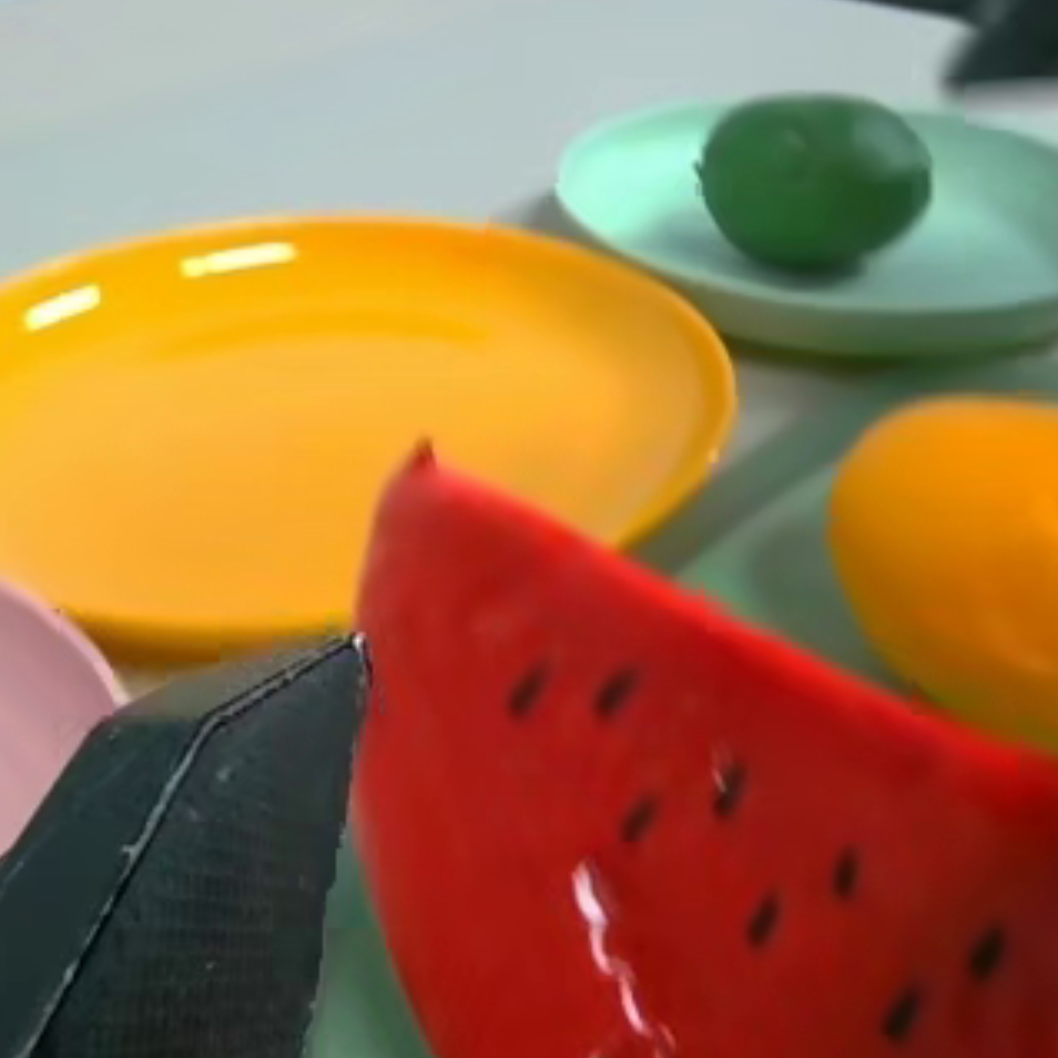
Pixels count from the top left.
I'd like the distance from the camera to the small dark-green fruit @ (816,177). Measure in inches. 15.0 inches
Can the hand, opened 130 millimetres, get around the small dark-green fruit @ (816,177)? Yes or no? yes
